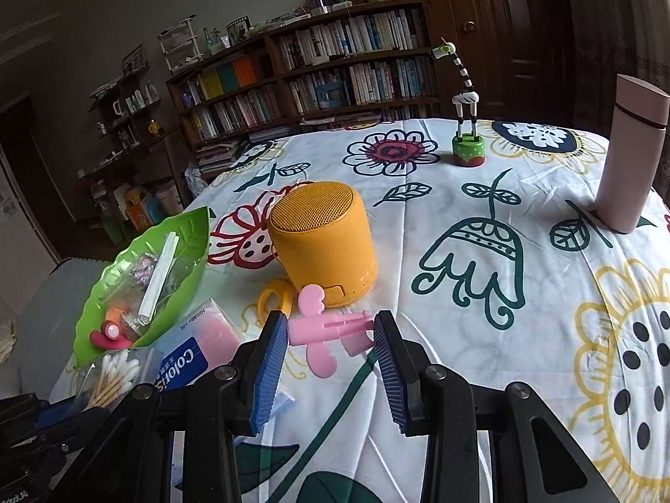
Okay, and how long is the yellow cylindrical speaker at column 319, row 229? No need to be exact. 94 mm
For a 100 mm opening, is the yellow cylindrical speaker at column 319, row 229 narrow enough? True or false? True
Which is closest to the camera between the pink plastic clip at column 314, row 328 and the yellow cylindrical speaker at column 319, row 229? The pink plastic clip
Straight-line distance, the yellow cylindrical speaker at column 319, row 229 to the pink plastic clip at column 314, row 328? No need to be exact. 69 mm
